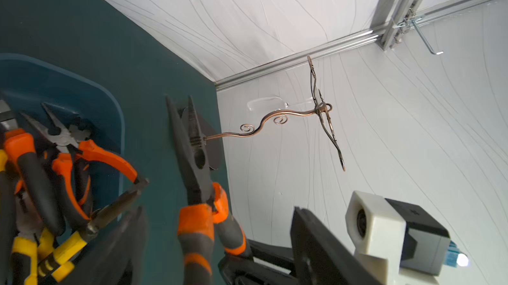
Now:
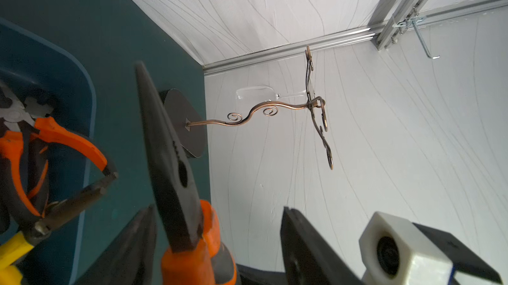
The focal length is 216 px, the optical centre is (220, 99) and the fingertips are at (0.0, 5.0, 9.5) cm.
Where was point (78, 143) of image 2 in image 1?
[112, 160]
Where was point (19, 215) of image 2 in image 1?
[74, 219]
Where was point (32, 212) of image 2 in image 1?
[83, 216]
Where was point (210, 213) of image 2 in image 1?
[219, 189]
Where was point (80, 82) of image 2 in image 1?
[111, 109]
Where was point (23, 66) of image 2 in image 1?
[67, 100]
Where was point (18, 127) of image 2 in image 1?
[67, 150]
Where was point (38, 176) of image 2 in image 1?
[84, 189]
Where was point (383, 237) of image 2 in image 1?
[360, 210]
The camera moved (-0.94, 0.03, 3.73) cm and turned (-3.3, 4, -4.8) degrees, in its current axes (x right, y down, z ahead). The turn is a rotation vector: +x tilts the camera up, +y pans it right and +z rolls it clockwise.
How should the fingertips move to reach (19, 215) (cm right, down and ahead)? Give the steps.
Match in image 1: (74, 219)
Lens distortion: small
With the camera's turn undone = (74, 219) rotated by (3.3, -4, 4.8) degrees = (46, 196)
Parallax in x = 46 - 19 = 27 px
Pixels from centre = 46 - 220 = -174 px
Depth = (focal length * move right - pixels from centre * move ahead) / parallax = (216 * (-0.94) - (-174) * 3.73) / 27 = (-203.04 - (-649.02)) / 27 = 445.98 / 27 = 16.5 cm
Right of the camera: about -15.3 cm
Down from the camera: about 8.4 cm
Offset = (right, down, depth) - fingertips = (-15.3, 8.4, 16.5) - (0.0, 5.0, 9.5) = (-15.3, 3.4, 7.0) cm
Between the fingers? no
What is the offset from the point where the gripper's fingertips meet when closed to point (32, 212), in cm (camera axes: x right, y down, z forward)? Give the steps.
Match in image 1: (83, 216)
Lens distortion: small
With the camera's turn undone = (83, 216) rotated by (3.3, -4, 4.8) degrees = (56, 193)
Parallax in x = 56 - 32 = 24 px
Pixels from centre = 56 - 220 = -164 px
Depth = (focal length * move right - pixels from centre * move ahead) / parallax = (216 * (-0.94) - (-164) * 3.73) / 24 = (-203.04 - (-611.72)) / 24 = 408.68 / 24 = 17.0 cm
Right of the camera: about -14.8 cm
Down from the camera: about 8.4 cm
Offset = (right, down, depth) - fingertips = (-14.8, 8.4, 17.0) - (0.0, 5.0, 9.5) = (-14.8, 3.4, 7.5) cm
Between the fingers? no
